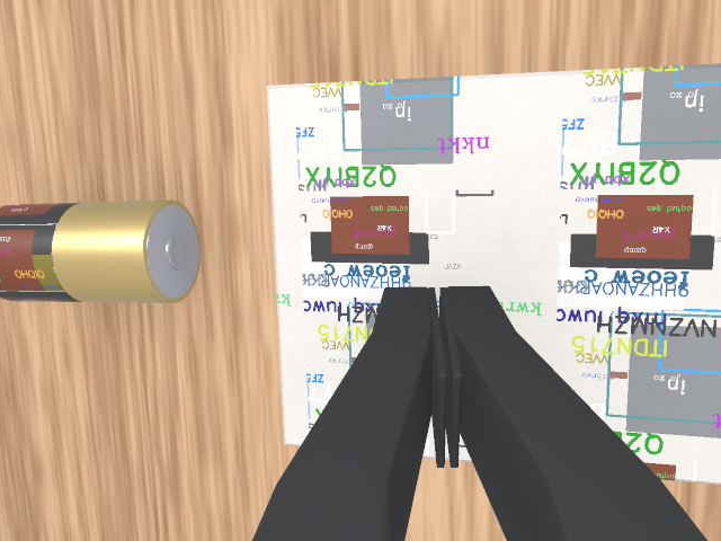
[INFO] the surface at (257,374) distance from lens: 22.4 cm
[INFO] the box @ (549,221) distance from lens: 12.3 cm
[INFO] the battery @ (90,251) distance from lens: 19.5 cm
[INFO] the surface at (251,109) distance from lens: 20.8 cm
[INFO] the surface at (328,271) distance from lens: 13.7 cm
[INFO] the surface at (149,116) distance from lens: 21.8 cm
